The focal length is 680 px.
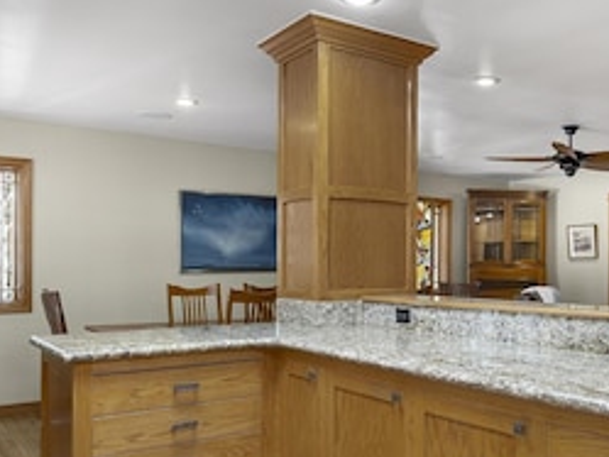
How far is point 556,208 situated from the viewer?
808 centimetres

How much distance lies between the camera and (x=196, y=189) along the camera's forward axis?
6.75m

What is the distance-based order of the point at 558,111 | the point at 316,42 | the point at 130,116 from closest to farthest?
the point at 316,42, the point at 558,111, the point at 130,116

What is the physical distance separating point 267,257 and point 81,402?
4536 millimetres

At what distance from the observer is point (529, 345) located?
220cm

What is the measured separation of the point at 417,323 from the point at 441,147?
4.06 metres

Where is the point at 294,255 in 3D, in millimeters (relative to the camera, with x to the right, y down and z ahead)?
(-17, 137, 3406)

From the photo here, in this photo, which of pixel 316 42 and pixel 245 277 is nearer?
pixel 316 42

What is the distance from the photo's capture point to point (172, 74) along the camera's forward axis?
4.42m

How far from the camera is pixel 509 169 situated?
7.95 metres

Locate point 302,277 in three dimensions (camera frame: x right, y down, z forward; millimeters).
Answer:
(16, 238, 3327)

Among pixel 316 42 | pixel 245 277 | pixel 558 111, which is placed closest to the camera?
pixel 316 42

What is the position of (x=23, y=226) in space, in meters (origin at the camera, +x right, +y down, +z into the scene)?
(-2.07, 0.01, 6.06)

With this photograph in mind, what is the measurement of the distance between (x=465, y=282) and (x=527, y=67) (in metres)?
4.94

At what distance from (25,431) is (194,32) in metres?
3.31

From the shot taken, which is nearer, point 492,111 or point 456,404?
point 456,404

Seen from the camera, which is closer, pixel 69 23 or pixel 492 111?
pixel 69 23

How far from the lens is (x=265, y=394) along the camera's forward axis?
9.23 feet

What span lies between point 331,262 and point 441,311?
0.68 metres

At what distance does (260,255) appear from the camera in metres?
7.00

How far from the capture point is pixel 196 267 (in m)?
6.71

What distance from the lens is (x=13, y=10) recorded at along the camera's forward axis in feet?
11.5

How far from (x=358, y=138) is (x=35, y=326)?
3.75 meters
